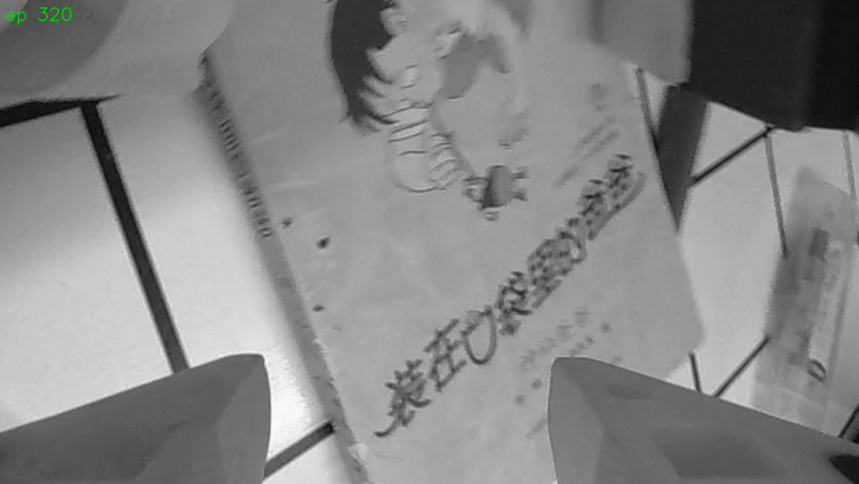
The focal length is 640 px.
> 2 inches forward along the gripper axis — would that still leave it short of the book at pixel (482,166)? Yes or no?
yes
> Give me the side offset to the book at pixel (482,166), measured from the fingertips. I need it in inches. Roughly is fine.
right 1 inch
